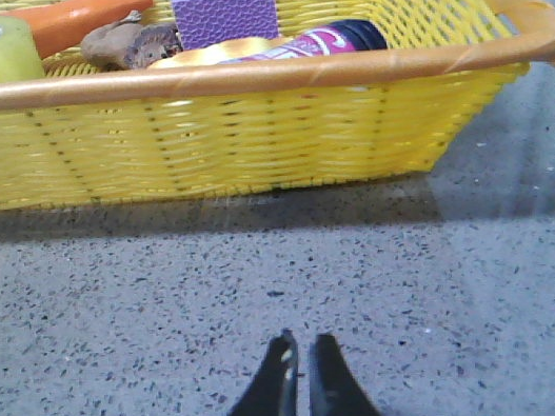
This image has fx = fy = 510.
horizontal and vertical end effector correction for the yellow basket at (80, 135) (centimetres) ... 7.8 to the left / 3.8 up
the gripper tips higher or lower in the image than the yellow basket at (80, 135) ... lower
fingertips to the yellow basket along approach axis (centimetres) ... 9.1
